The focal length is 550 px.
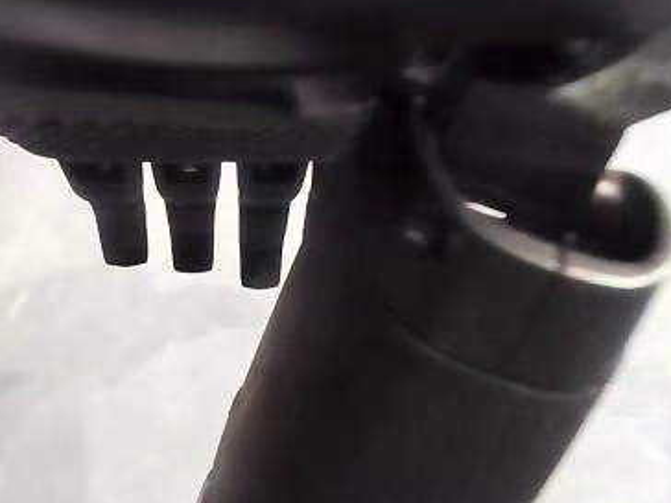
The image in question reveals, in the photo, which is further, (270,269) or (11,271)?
(11,271)

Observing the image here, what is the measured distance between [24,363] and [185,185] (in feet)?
0.818

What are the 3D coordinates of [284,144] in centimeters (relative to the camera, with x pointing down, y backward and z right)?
(-1.2, -6.2, -0.6)

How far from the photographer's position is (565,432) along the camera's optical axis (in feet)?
0.212

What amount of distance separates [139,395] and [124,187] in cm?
18.8

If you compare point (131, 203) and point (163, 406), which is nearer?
point (131, 203)

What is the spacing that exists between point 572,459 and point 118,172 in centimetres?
20.4

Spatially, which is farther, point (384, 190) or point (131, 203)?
point (131, 203)

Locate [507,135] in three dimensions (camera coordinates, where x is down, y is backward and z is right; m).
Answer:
(-0.011, -0.057, 0.016)

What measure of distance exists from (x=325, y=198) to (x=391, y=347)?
19mm

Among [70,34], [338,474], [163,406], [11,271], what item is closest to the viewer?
[70,34]

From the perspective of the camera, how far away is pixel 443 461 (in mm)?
64

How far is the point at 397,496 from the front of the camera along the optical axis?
67 millimetres

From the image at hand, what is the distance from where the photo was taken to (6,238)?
0.323 meters

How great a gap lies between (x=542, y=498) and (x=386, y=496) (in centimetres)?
18.9

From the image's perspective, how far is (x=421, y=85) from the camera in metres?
0.057

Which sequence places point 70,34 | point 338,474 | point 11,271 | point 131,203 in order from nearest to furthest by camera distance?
1. point 70,34
2. point 338,474
3. point 131,203
4. point 11,271

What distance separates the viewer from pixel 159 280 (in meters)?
0.290

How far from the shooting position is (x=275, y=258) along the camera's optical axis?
5.78 inches

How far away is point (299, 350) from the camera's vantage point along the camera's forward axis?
0.071 metres

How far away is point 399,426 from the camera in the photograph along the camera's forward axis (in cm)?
6.5

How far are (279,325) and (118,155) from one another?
3.1cm

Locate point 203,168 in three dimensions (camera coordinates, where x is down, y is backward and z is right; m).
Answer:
(-0.017, -0.110, -0.026)
